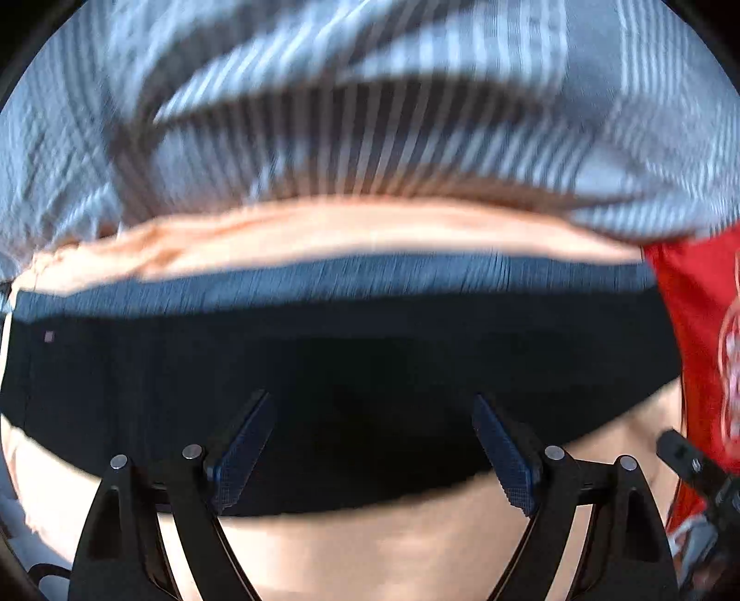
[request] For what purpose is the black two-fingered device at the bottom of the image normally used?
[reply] It is normally used to grasp and hold objects.
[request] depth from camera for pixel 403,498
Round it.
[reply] 17 centimeters
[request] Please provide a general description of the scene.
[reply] A folded black garment with a dark blue band along its upper edge lies on a peach-coloured fabric surface. Blue-grey striped fabric is bunched above it, and a red item with a pale design is partly visible on the right. Two black gripper fingers with round screw heads extend into view from the bottom.
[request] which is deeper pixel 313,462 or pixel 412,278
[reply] pixel 412,278
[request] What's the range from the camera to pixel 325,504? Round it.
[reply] 16 centimeters
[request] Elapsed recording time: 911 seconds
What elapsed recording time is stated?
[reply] The stated elapsed recording time is 911 seconds.
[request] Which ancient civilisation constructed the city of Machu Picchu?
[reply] The Inca civilisation
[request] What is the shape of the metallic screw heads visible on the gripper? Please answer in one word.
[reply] Round
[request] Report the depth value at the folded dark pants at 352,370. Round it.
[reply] 19 centimeters
